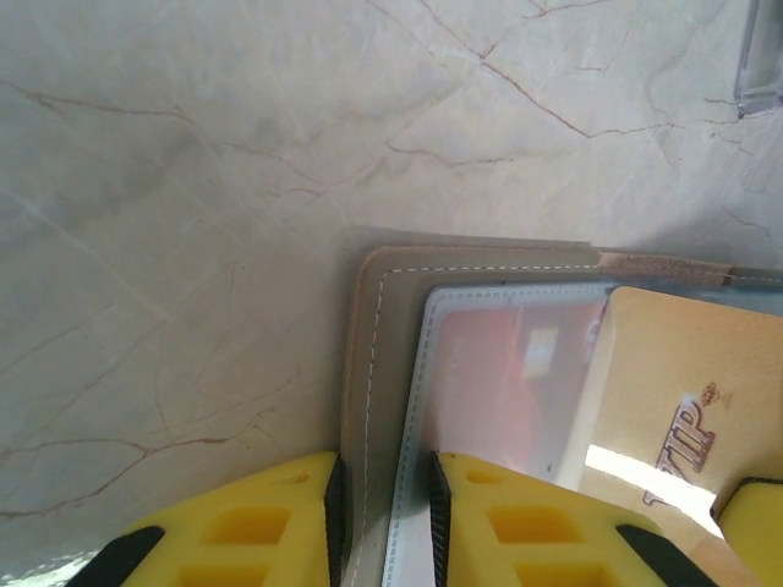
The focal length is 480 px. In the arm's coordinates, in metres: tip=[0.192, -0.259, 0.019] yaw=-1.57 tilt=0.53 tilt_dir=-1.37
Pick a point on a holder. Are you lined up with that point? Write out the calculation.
Holder: pixel (366, 367)
Spot straight below the gripper: (386, 474)
Offset right in the image ~ -0.003 m
Offset up in the image ~ 0.024 m
Image right, in the arm's axes = (cos(yaw), sin(yaw)) = (cos(-1.57), sin(-1.57)) = (0.001, -1.000)
Image up, in the arm's axes = (-sin(yaw), cos(yaw)) = (1.000, 0.001)
Move = offset right * image right + offset up * image up = -0.003 * (0.001, -1.000) + 0.024 * (1.000, 0.001) = (0.024, 0.003) m
New position = tip + move = (0.192, -0.259) + (0.024, 0.003) = (0.216, -0.256) m
Length of the move = sqrt(0.024**2 + 0.003**2) = 0.024 m
Lined up (within 0.02 m)? 0.024 >= 0.02, so no
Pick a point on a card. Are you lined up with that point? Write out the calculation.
Card: pixel (679, 416)
Spot straight below the gripper: (386, 474)
Offset right in the image ~ 0.065 m
Offset up in the image ~ 0.002 m
Image right, in the arm's axes = (cos(yaw), sin(yaw)) = (cos(-1.57), sin(-1.57)) = (0.001, -1.000)
Image up, in the arm's axes = (-sin(yaw), cos(yaw)) = (1.000, 0.001)
Move = offset right * image right + offset up * image up = 0.065 * (0.001, -1.000) + 0.002 * (1.000, 0.001) = (0.002, -0.065) m
New position = tip + move = (0.192, -0.259) + (0.002, -0.065) = (0.194, -0.324) m
Length of the move = sqrt(0.002**2 + (-0.065)**2) = 0.065 m
Lined up (within 0.02 m)? 0.065 >= 0.02, so no
